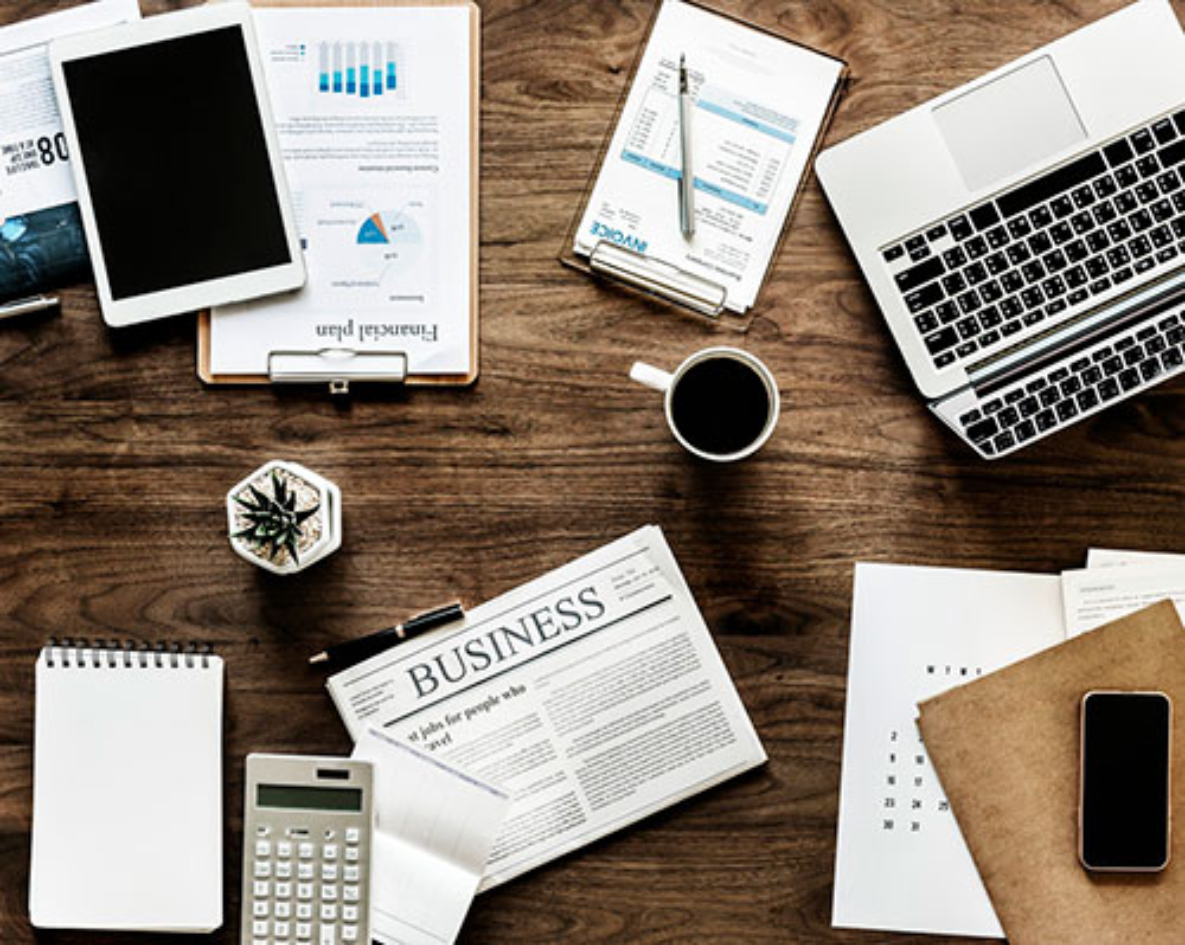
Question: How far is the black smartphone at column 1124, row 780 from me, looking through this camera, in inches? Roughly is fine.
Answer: 65 in

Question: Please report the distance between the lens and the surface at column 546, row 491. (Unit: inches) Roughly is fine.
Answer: 65 in

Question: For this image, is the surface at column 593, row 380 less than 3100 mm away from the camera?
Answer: yes

